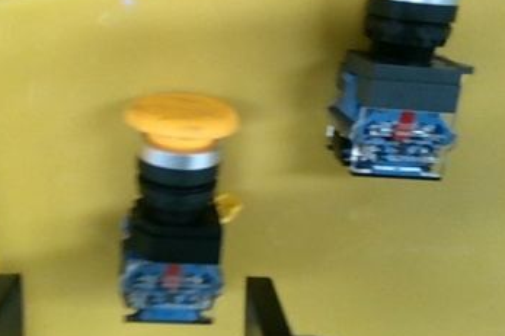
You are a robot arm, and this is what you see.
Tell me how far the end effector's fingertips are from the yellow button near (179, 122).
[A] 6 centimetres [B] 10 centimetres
A
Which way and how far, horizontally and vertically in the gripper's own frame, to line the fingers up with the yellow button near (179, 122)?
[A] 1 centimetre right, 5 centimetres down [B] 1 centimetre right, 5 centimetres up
B
